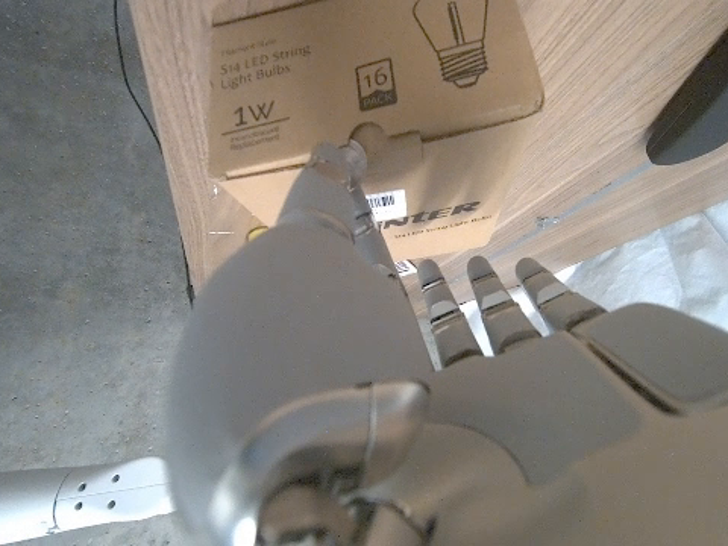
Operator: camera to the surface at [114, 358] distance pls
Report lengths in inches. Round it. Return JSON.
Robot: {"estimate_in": 30}
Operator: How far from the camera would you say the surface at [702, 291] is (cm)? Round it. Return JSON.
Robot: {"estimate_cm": 49}
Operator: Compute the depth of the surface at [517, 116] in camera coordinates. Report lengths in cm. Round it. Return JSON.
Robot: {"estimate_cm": 14}
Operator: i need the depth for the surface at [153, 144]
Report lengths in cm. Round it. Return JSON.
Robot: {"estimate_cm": 93}
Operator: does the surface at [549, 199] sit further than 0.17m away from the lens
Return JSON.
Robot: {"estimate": true}
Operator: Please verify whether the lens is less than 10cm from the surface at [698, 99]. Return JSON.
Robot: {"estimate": false}
